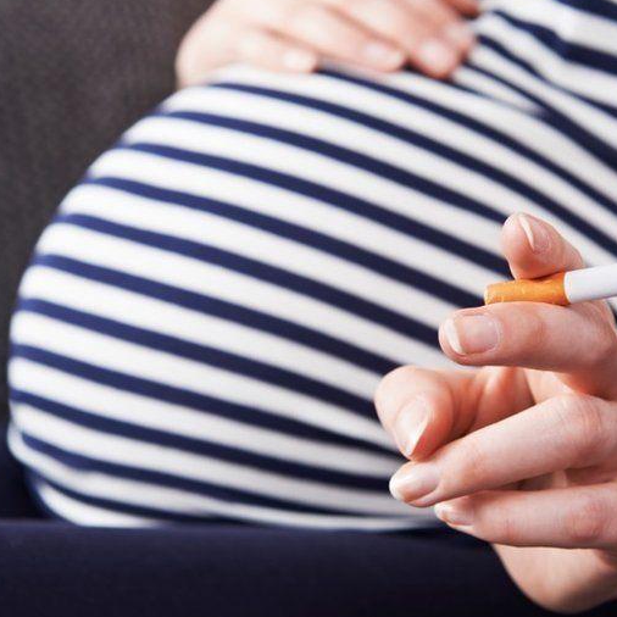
Input: Tell me the distance between the camera and the orange filter tip at [528, 290]. Give it in mm.
Output: 429 millimetres
